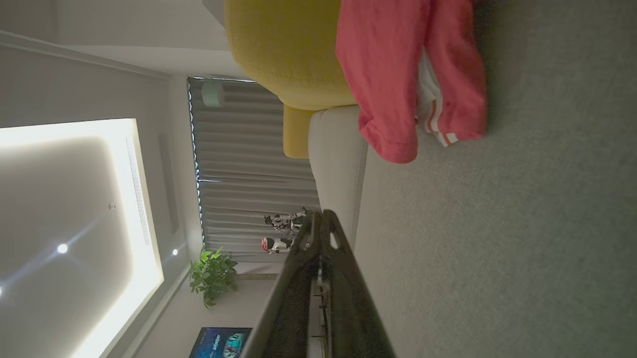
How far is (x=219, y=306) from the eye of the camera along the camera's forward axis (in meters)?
3.353

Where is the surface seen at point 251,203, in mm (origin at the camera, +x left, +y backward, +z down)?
(1130, -4111, 75)

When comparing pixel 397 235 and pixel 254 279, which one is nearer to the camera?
pixel 397 235

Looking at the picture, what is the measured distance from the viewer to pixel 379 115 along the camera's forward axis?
8.29 inches

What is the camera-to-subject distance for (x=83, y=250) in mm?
2326

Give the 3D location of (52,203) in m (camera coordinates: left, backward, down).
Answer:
(2.252, -1.967, 0.043)

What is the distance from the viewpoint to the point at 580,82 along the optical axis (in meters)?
0.106

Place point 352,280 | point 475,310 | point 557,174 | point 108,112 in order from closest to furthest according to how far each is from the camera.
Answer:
point 352,280, point 557,174, point 475,310, point 108,112

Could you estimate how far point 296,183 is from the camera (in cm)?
405.9

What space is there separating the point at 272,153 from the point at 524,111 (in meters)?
3.899

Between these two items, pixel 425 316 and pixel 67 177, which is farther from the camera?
pixel 67 177

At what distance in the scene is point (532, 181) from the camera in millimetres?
128

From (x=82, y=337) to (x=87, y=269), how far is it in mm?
692

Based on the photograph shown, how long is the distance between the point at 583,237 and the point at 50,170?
2.972m

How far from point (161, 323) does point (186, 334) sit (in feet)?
1.396

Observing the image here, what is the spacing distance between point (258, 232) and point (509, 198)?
4.343 m

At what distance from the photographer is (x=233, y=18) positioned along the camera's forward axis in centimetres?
49.5

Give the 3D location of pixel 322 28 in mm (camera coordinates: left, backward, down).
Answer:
(-7, -490, -345)

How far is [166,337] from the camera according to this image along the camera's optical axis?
2.880 meters

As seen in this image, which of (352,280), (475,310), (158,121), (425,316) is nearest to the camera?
(352,280)

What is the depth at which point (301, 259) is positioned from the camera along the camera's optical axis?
3.06 inches

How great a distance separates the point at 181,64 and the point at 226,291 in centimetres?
297.2

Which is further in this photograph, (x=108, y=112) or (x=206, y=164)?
(x=206, y=164)
